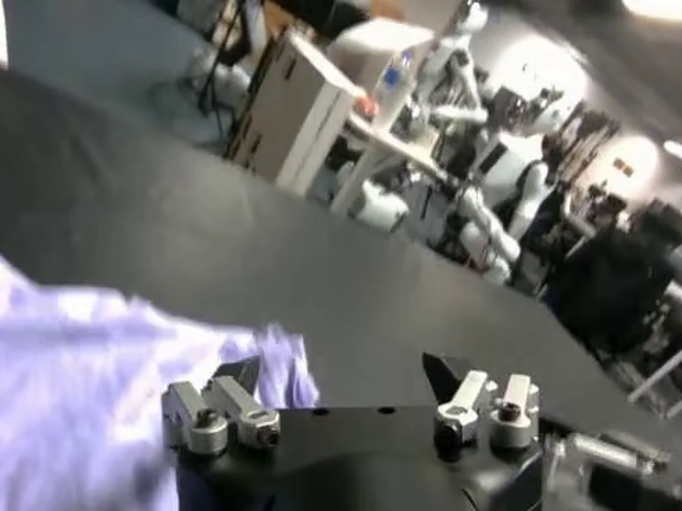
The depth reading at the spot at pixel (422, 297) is 24.2 inches.
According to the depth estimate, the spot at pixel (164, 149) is 21.3 inches from the camera.
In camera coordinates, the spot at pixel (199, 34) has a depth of 206.2 inches.
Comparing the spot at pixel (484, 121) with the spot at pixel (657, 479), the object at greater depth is the spot at pixel (484, 121).
